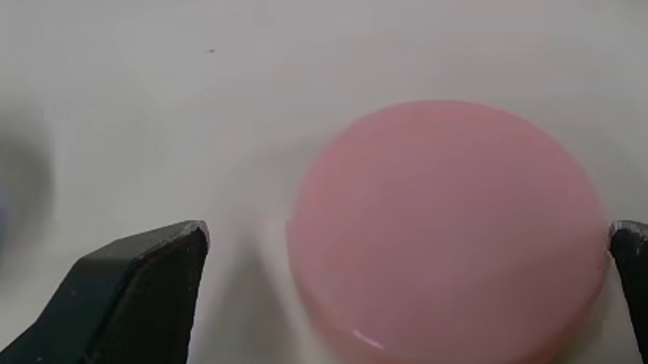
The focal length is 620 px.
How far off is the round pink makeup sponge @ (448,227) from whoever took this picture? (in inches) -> Roughly 3.8 inches
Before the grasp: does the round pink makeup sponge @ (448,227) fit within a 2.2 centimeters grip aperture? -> No
